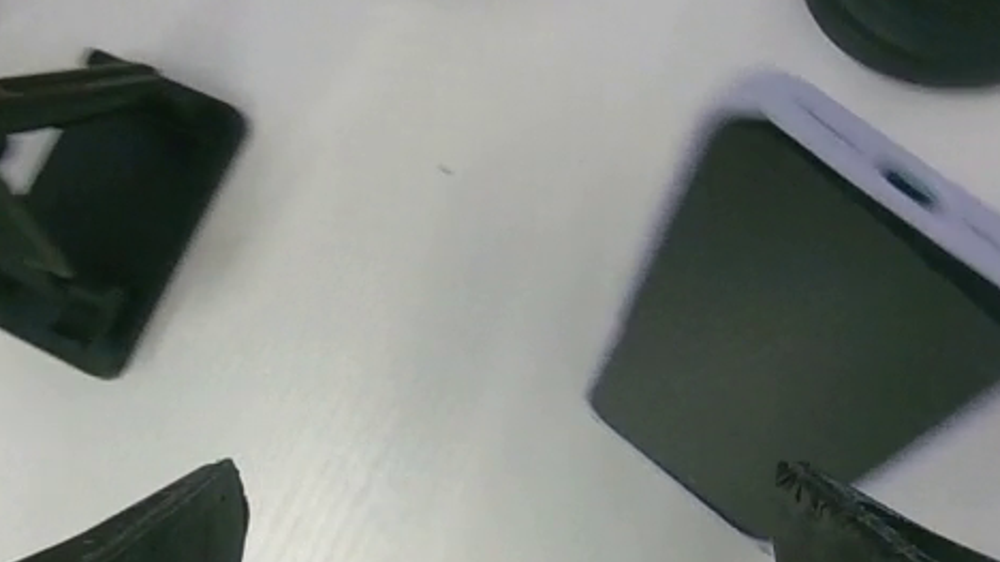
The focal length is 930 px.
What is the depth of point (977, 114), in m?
0.314
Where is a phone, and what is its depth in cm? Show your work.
Position in the image: (849, 298)
Opposite edges: (661, 229), (944, 422)
Size in the image = √((944 - 661)² + (422 - 229)²) = 343 px
Physical size ≈ 6.9 cm
Depth = focal length × physical size / size in the image = 930 × 6.9 / 343 = 18.7 cm
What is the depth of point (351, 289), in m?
0.335
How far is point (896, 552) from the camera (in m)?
0.103
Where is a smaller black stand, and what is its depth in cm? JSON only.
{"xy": [120, 159], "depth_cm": 35.1}
